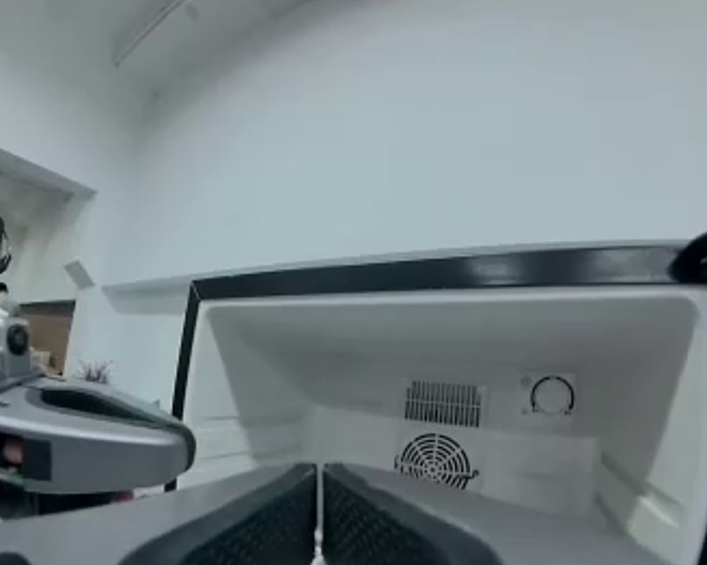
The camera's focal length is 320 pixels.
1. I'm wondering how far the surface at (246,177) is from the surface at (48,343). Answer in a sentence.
They're about 233.2 centimetres apart.
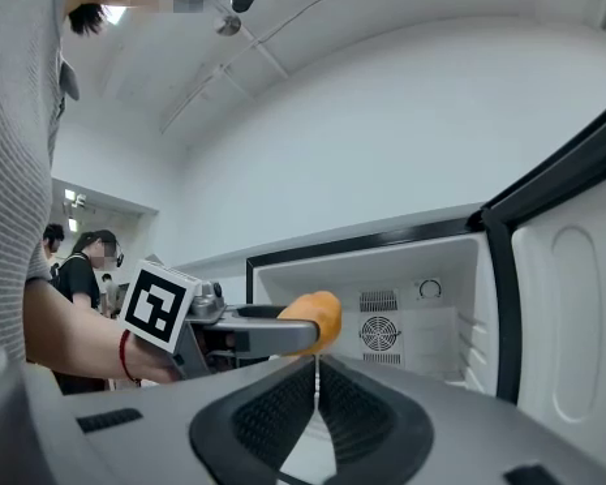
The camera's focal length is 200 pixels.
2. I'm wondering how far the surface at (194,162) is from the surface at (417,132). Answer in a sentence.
They're about 237.9 centimetres apart.
